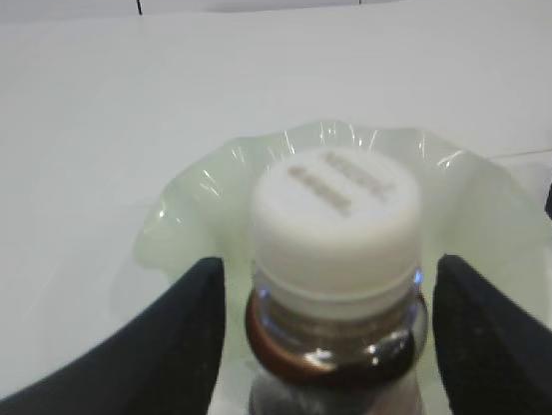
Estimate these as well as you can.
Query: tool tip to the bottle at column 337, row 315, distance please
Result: That's about 3.8 centimetres.
